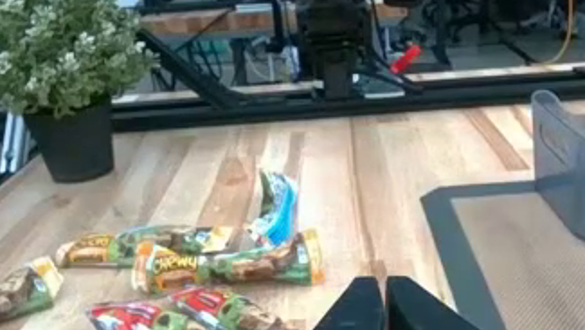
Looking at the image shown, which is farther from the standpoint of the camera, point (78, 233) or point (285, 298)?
point (78, 233)

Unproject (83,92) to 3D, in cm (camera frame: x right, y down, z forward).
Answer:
(-18.3, -6.3, 53.8)

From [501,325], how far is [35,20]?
1.463 feet

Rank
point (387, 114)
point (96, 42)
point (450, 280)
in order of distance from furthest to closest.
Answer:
point (387, 114) > point (96, 42) > point (450, 280)

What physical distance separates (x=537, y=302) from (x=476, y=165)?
0.228m

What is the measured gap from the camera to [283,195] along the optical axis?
1.604ft

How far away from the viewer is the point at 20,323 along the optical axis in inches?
15.56

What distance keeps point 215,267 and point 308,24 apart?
395 mm

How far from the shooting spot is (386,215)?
0.486 metres

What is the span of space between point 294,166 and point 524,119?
284mm

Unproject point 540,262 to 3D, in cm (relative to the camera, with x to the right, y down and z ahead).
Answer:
(17.4, 6.8, 39.4)

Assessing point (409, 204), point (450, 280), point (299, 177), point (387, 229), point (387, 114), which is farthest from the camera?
point (387, 114)

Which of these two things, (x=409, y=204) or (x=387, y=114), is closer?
(x=409, y=204)

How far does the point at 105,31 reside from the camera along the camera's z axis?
550mm

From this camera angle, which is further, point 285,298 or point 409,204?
point 409,204

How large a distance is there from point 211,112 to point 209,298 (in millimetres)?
417

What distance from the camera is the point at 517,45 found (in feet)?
14.169

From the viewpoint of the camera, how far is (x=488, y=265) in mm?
399

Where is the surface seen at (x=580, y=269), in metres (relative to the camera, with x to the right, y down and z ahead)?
(0.197, 0.071, 0.382)

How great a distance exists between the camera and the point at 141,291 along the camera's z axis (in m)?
0.411

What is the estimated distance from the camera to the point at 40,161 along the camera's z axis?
699mm

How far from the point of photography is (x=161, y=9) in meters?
1.861

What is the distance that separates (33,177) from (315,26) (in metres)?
0.358
